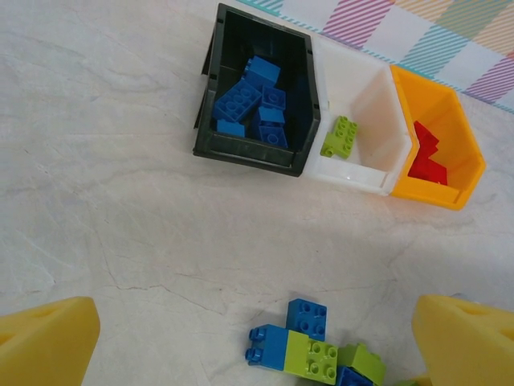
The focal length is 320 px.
Along the image's vertical axis, the lime green lego @ (311, 359) is displaced from the black bin @ (243, 35) in this direction: down.
Compared with the jaws, the blue lego @ (306, 318) is further to the right in the image.
As viewed by the camera, the black bin @ (243, 35) sits, relative to the gripper fingers, on the left.
